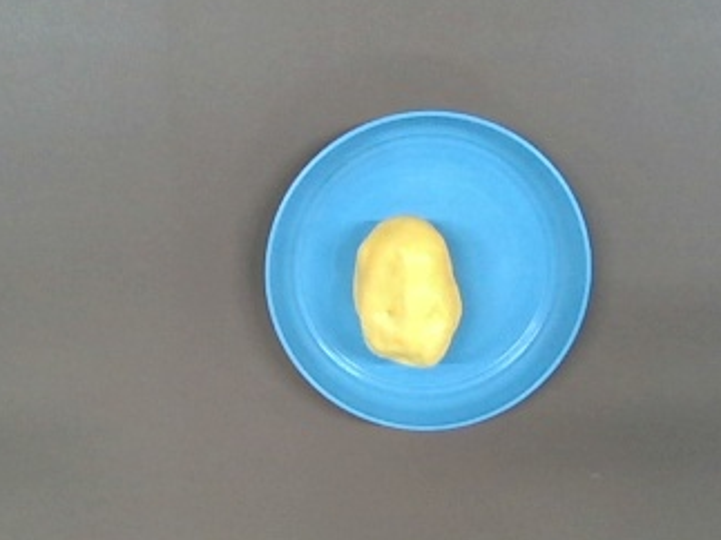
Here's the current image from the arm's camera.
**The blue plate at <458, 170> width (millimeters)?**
For the blue plate at <458, 170>, the width is 197 millimeters.

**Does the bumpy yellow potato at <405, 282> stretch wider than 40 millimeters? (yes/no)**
Yes

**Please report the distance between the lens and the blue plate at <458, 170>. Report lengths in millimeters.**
Looking through the camera, the blue plate at <458, 170> is about 527 millimeters away.

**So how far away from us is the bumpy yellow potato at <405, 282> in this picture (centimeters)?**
The bumpy yellow potato at <405, 282> is at a depth of 49.7 centimeters.

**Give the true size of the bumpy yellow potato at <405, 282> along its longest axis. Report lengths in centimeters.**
The real-world length of the bumpy yellow potato at <405, 282> comes to approximately 9.0 centimeters.

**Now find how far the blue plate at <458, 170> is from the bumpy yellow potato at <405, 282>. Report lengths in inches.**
Measured in 3D, the distance from the bumpy yellow potato at <405, 282> to the blue plate at <458, 170> is 3.2 inches.

